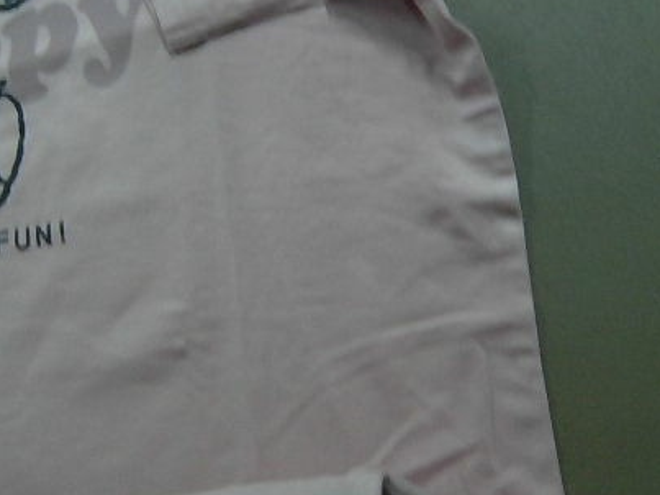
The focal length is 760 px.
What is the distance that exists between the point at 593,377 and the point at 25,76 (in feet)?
0.899

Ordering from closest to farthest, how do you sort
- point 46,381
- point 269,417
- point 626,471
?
point 626,471 → point 269,417 → point 46,381

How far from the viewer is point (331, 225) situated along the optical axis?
30.6cm

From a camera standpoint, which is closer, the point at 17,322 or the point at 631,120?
the point at 631,120

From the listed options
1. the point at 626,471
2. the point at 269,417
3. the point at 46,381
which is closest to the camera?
the point at 626,471

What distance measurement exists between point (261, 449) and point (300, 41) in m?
0.169

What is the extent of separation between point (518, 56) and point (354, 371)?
140 millimetres

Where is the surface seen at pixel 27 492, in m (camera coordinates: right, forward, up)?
(-0.125, 0.317, -0.101)

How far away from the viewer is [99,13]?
0.338 metres

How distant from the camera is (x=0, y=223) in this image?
0.337 m

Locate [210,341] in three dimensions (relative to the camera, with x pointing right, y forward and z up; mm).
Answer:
(-48, 308, -38)

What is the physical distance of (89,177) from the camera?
13.02 inches

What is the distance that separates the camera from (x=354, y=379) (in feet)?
0.970

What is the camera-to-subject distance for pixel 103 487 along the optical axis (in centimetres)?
31.1

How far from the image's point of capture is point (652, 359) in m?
0.275

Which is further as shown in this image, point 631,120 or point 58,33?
point 58,33

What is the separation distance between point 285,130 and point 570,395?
15.1 centimetres

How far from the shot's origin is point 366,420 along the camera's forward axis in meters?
0.293

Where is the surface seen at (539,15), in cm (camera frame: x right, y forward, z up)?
(8.4, 30.0, 9.3)

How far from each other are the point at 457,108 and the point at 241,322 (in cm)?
12.2

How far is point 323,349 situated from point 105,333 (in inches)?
3.67

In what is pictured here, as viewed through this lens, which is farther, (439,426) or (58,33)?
(58,33)

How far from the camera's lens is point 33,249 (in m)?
0.332
